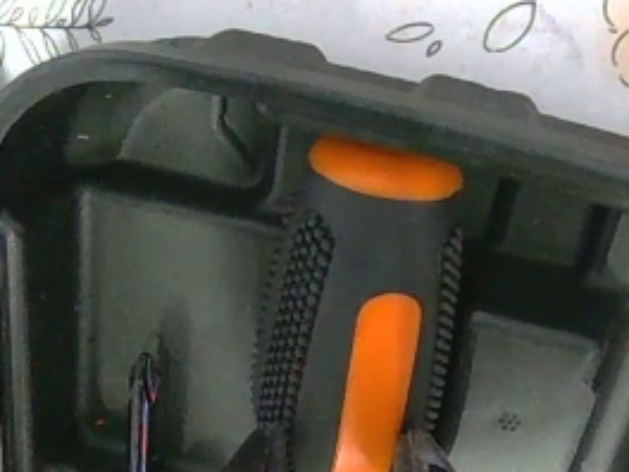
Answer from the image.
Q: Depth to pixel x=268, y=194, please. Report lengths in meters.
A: Roughly 0.156 m from the viewpoint.
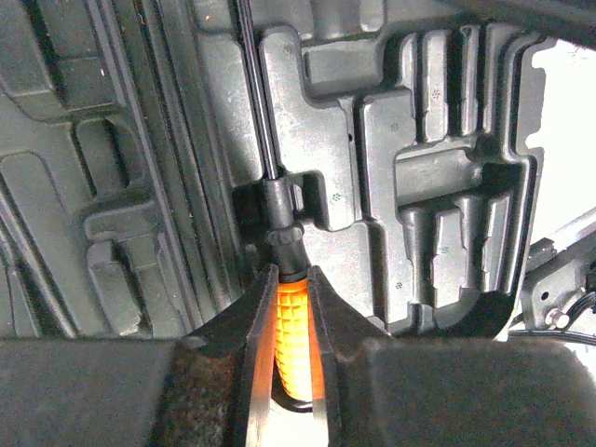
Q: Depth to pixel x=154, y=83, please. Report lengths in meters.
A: Roughly 0.115 m from the viewpoint.
